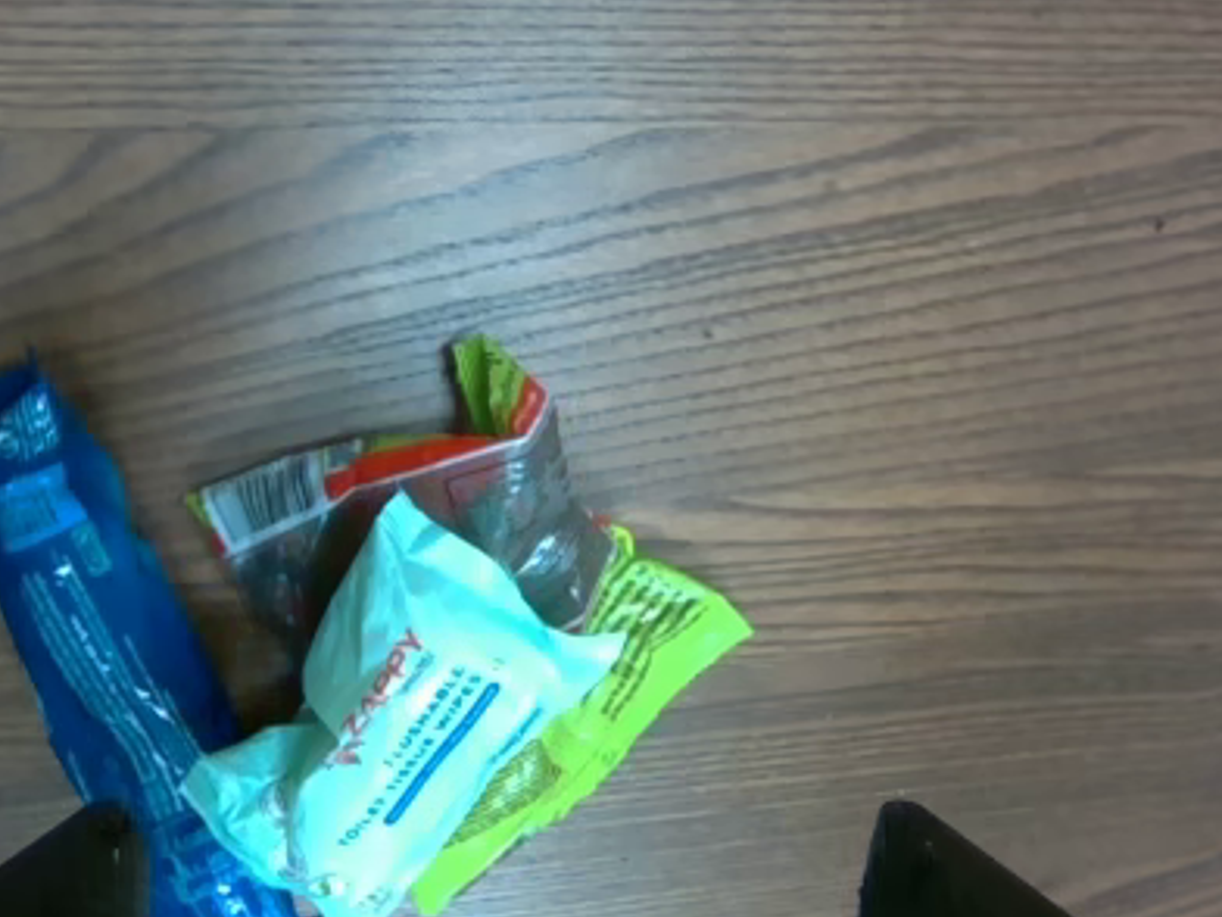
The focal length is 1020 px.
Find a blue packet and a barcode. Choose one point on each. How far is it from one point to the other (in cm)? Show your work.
Blue packet: pixel (107, 647), depth ~ 27.8 cm
Barcode: pixel (269, 497), depth ~ 29.6 cm
Offset in the image plane ~ 5.8 cm
Depth offset = 29.6 - 27.8 = 1.8 cm
Straight-line distance = sqrt(offset in the image plane**2 + depth offset**2) = sqrt(5.8**2 + 1.8**2) = 6.1 cm
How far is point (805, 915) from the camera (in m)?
0.380
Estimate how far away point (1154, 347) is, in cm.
36.5
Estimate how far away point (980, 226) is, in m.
0.345
